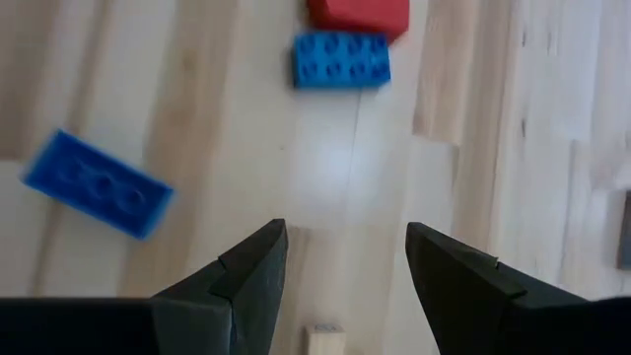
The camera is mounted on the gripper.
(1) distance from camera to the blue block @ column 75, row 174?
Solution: 16.6 cm.
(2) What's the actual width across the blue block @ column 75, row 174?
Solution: 3.1 cm.
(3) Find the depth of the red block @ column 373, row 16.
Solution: 20.7 cm.
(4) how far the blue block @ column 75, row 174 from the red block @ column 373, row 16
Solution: 19.7 cm.
